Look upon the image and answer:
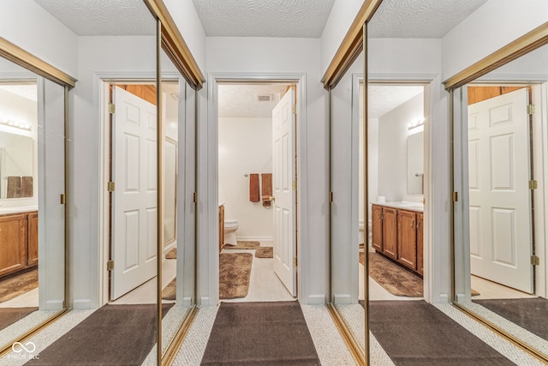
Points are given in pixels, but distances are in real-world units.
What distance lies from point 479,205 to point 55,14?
4.39ft

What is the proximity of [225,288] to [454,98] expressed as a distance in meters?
2.46

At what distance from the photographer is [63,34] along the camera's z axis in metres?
0.75

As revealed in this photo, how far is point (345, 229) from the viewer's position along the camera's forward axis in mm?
1892

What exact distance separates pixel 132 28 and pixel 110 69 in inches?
10.9

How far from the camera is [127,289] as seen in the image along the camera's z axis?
1.18m

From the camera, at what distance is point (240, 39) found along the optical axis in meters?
2.24

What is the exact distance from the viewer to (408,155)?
110cm

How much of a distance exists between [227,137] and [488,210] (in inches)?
181

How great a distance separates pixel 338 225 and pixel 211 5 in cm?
189

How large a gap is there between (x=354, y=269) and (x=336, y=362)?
0.54 metres

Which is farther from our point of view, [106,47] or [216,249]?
[216,249]

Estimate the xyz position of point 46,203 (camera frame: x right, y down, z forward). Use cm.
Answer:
(-64, 6, 73)

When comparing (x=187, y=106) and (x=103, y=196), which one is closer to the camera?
(x=103, y=196)

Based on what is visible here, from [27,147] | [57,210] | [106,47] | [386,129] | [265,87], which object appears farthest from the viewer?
[265,87]

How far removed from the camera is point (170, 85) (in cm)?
169

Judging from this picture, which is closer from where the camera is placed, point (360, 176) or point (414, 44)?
point (414, 44)

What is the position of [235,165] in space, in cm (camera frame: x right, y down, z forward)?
(-74, -33, 498)

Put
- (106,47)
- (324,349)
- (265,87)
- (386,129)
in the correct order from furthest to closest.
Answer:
(265,87) → (324,349) → (386,129) → (106,47)

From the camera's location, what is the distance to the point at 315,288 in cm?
223

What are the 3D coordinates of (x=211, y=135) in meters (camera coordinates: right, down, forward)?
(-0.54, -0.40, 2.21)

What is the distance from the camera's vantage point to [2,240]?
1.82 feet

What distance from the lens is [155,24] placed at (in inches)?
52.5
